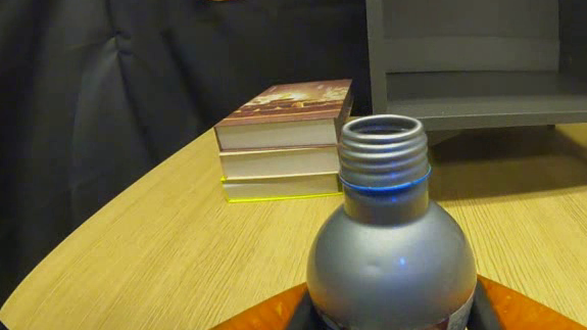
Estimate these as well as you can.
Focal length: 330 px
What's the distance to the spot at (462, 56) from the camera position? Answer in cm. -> roughly 49.5cm
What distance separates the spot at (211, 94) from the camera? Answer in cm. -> roughly 90.7cm
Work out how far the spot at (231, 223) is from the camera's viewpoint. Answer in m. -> roughly 0.423m
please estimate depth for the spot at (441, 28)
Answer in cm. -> roughly 48.4cm
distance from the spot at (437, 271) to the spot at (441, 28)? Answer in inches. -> roughly 21.4in
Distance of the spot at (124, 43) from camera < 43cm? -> no
